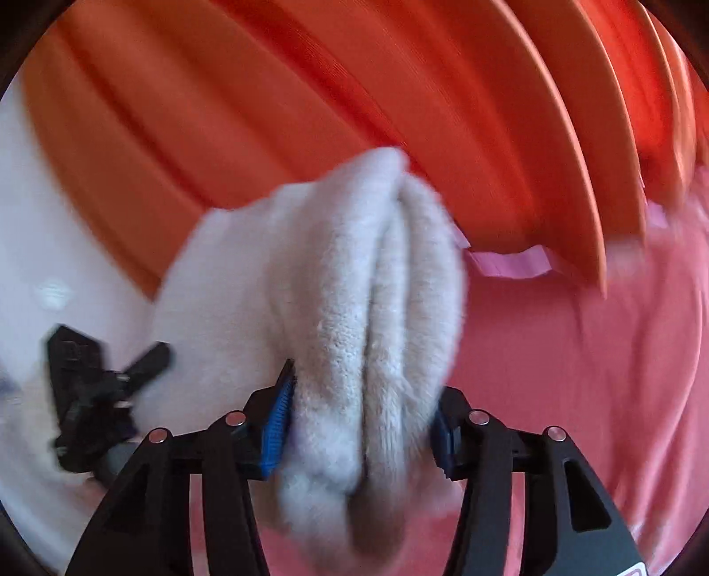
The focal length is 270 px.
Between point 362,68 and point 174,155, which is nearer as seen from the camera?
point 362,68

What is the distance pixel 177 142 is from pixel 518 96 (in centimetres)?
46.8

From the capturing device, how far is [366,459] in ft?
0.285

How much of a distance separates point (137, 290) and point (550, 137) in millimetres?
1060

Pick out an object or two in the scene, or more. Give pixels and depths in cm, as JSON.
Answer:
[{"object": "white knit garment", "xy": [354, 310], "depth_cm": 9.6}, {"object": "pink bedding", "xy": [576, 377], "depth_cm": 20.5}]

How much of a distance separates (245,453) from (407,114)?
0.328 meters

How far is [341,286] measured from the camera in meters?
0.098

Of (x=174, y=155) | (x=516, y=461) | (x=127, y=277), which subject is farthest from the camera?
(x=127, y=277)

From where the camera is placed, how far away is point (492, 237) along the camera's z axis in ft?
1.100

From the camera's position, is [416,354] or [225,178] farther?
[225,178]

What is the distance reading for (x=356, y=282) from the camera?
3.91 inches

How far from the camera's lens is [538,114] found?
172mm

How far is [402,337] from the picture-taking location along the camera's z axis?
0.095 metres

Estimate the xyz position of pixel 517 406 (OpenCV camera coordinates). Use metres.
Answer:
(0.169, 0.115, 0.231)

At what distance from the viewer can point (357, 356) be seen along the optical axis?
9.3 cm

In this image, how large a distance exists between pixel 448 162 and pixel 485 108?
3.26 inches

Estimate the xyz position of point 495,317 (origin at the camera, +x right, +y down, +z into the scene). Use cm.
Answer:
(18.3, 2.8, 32.5)

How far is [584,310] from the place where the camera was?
9.53 inches
